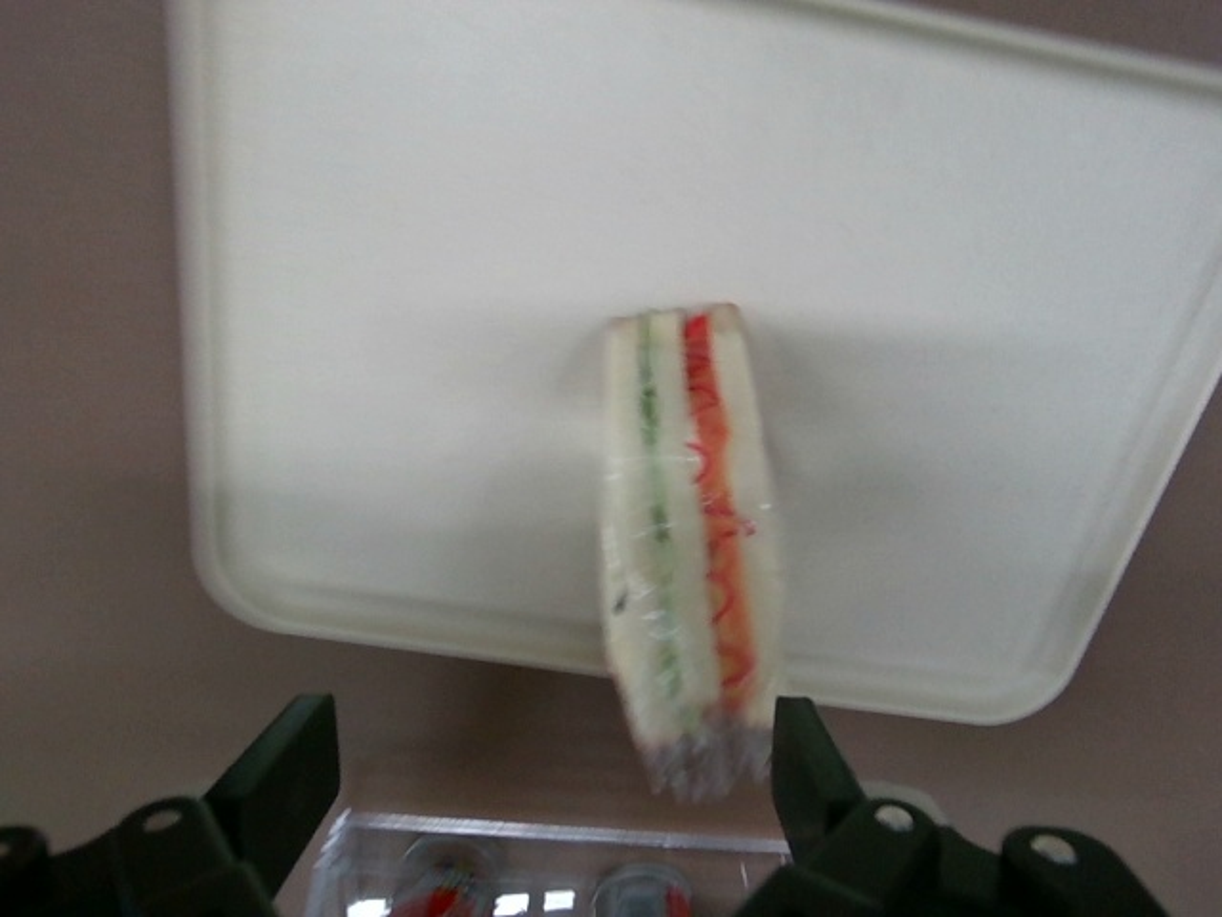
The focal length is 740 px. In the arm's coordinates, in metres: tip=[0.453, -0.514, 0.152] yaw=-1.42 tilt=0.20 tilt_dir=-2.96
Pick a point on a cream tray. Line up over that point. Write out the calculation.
Cream tray: pixel (382, 287)
Spot straight below the gripper: (581, 468)
Gap right in the image ≈ -0.071 m
Gap up in the image ≈ 0.073 m
Image right, in the arm's axes = (cos(yaw), sin(yaw)) = (cos(-1.42), sin(-1.42)) = (0.150, -0.989)
Image up, in the arm's axes = (-sin(yaw), cos(yaw)) = (0.989, 0.150)
Move = gap right × image right + gap up × image up = -0.071 × (0.150, -0.989) + 0.073 × (0.989, 0.150) = (0.062, 0.081) m
Target = tip + move = (0.453, -0.514) + (0.062, 0.081) = (0.515, -0.433) m
Length of the move = √(0.062² + 0.081²) = 0.102 m
Already lined up (within 0.02 m)? 0.102 ≥ 0.02, so no
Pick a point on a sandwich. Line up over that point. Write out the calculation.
Sandwich: pixel (688, 535)
Spot straight below the gripper: (581, 468)
Gap right in the image ≈ 0.035 m
Gap up in the image ≈ 0.010 m, after correcting for the viewing angle (in raw pixels, the point is below the landing spot)
Image right, in the arm's axes = (cos(yaw), sin(yaw)) = (cos(-1.42), sin(-1.42)) = (0.150, -0.989)
Image up, in the arm's axes = (-sin(yaw), cos(yaw)) = (0.989, 0.150)
Move = gap right × image right + gap up × image up = 0.035 × (0.150, -0.989) + 0.010 × (0.989, 0.150) = (0.015, -0.033) m
Target = tip + move = (0.453, -0.514) + (0.015, -0.033) = (0.468, -0.547) m
Length of the move = √(0.015² + (-0.033)²) = 0.036 m
Already lined up (within 0.02 m)? 0.036 ≥ 0.02, so no
